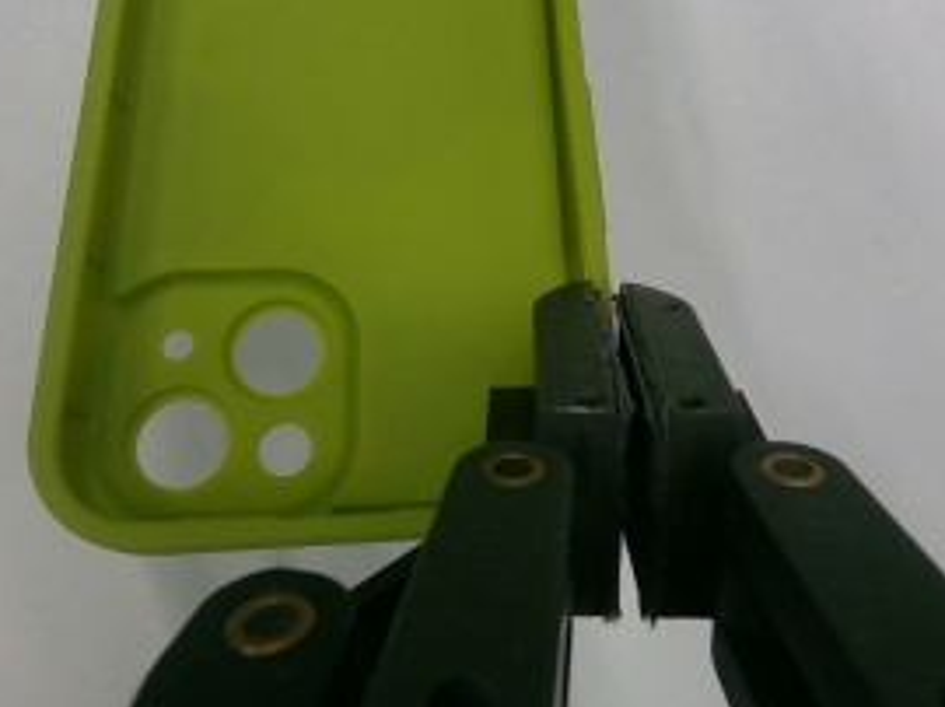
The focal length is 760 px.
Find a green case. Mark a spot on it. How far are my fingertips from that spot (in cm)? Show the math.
Where the fingertips would meet: at (601, 345), depth ≈ 11.2 cm
Green case: at (334, 211), depth ≈ 9.9 cm
Ahead = object depth - fingertip depth = 9.9 - 11.2 = -1.3 cm
Right of the fingertips ≈ -3.6 cm
Down from the fingertips ≈ -1.8 cm
Total distance = √(ahead² + right² + down²) = √((-1.3)² + (-3.6)² + (-1.8)²) = 4.2 cm
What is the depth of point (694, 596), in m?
0.076
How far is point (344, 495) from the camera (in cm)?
8.8
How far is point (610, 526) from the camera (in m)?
0.074
